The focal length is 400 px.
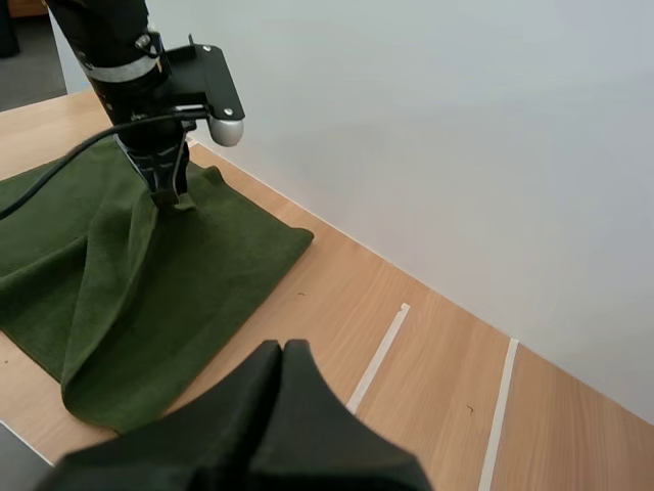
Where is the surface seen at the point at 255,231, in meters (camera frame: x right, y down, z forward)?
(-0.110, -0.025, 0.580)

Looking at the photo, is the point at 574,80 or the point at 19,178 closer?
the point at 574,80

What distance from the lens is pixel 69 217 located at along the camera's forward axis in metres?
0.499

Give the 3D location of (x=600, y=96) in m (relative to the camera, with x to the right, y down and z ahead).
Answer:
(0.263, -0.149, 0.383)

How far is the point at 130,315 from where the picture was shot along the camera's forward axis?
0.434m

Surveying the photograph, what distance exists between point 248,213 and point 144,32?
0.329m

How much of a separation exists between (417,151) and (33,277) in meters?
0.464

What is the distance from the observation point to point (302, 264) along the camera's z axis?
56.8cm

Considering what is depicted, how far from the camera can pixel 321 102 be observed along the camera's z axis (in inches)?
20.94

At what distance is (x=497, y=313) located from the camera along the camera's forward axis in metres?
0.580

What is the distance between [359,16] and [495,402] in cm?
49.7

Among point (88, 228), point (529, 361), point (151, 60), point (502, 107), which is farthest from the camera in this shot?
point (529, 361)

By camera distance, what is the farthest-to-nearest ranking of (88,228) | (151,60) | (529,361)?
(529,361) → (88,228) → (151,60)

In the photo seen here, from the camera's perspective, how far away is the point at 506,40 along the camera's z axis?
0.395 m

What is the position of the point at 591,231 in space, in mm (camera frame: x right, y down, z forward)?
(300, -20, 454)

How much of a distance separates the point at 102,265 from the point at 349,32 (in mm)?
401

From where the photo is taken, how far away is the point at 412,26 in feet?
1.405

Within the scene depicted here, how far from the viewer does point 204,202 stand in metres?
0.591

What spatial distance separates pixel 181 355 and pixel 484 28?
1.521ft

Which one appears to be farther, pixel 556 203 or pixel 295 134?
pixel 295 134

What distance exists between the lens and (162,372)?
1.326ft

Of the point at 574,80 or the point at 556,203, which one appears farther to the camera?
the point at 556,203

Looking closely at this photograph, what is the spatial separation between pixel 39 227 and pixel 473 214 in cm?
54.1
